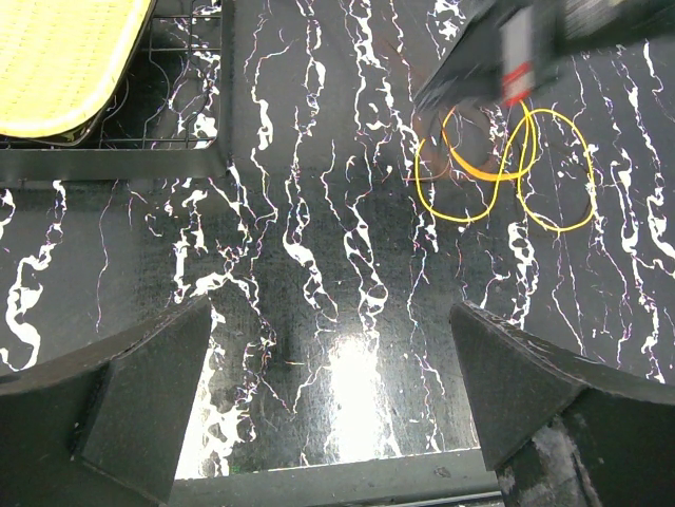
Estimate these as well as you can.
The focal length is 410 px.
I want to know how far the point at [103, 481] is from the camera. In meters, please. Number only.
0.078
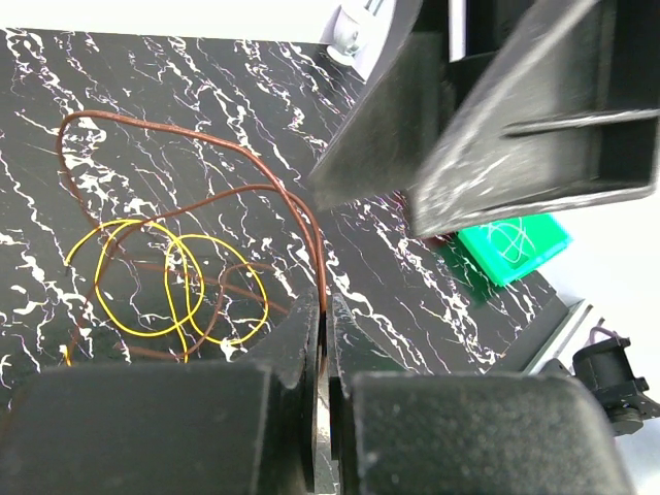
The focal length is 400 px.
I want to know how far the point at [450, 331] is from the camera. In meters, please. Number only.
0.544
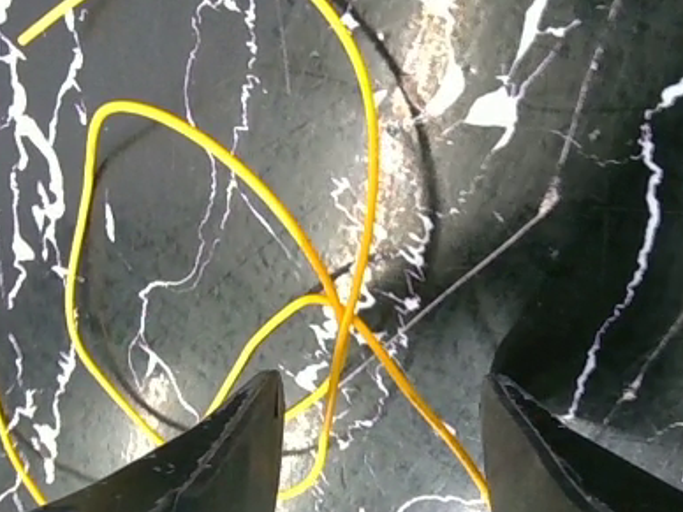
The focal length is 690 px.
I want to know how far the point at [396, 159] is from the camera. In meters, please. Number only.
0.141
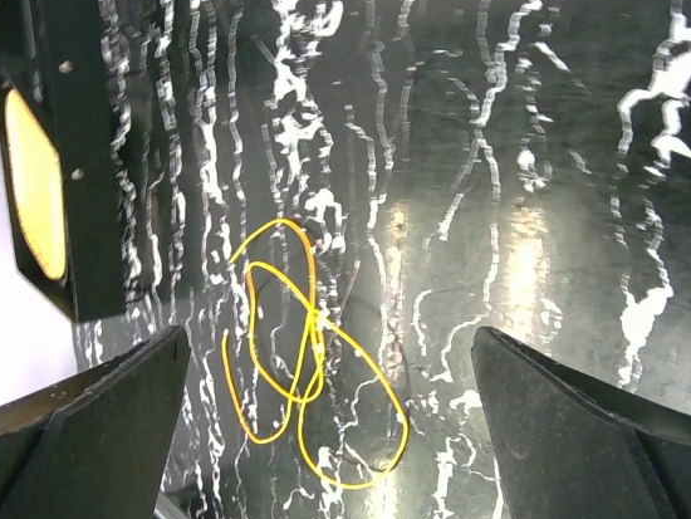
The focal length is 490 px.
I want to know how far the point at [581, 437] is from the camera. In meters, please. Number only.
0.084
